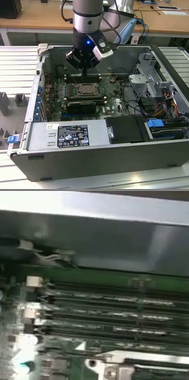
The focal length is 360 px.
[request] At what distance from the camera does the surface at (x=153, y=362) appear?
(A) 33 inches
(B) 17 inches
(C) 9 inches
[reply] C
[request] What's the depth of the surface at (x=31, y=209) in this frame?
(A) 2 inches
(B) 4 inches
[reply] B
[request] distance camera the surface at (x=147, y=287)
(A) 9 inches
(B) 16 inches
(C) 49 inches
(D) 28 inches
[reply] A
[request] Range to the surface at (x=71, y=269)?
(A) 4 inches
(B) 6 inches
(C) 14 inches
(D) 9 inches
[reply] D
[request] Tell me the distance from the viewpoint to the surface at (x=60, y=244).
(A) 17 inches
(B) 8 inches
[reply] B
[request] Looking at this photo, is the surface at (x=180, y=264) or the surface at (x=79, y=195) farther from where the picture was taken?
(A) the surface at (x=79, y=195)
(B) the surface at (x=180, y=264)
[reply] B
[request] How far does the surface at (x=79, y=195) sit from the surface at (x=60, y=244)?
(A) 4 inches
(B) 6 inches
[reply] A
